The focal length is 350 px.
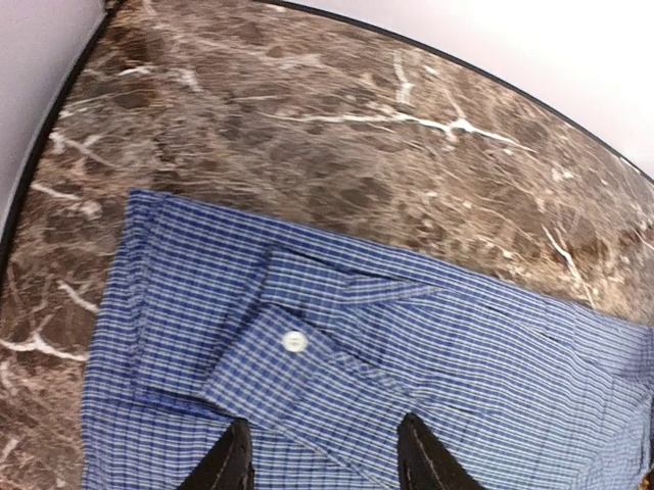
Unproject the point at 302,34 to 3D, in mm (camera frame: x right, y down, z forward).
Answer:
(-14, -198, 287)

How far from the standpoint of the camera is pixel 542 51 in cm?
31.1

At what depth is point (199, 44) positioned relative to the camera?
0.259m

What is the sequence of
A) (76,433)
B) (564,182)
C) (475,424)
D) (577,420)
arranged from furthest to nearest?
(564,182) > (577,420) > (475,424) > (76,433)

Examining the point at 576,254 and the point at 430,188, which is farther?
the point at 576,254

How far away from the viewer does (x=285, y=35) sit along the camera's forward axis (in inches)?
11.09

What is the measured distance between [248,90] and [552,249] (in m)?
0.326

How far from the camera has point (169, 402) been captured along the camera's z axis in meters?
0.193

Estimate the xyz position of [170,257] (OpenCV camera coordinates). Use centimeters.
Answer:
(-9.3, 0.7, 20.7)

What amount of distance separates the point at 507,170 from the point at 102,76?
384mm

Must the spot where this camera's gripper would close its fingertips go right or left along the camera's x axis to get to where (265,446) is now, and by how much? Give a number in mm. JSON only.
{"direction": "left", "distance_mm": 37}

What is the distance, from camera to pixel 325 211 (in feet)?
0.829

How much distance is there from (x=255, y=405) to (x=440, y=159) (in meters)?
0.245

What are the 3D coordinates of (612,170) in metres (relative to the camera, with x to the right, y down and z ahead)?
(0.430, -0.110, 0.378)

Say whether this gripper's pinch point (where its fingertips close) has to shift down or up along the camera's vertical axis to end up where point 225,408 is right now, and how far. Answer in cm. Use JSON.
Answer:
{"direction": "down", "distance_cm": 4.6}

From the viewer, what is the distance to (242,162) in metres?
0.246

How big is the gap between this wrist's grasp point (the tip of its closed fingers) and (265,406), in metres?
0.123

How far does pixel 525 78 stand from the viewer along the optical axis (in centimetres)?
36.0

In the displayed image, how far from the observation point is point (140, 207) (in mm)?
201

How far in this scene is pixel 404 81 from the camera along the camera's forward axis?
301mm

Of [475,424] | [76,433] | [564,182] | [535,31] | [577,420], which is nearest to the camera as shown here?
[76,433]

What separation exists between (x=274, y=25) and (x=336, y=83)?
0.087m

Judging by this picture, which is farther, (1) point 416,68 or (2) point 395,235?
(1) point 416,68

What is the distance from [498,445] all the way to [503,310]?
11.2 cm

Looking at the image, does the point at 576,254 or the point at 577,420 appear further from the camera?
the point at 576,254

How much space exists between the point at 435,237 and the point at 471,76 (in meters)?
0.203

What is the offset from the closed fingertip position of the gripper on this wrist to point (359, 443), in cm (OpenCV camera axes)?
(2.5, 8.0, 11.9)
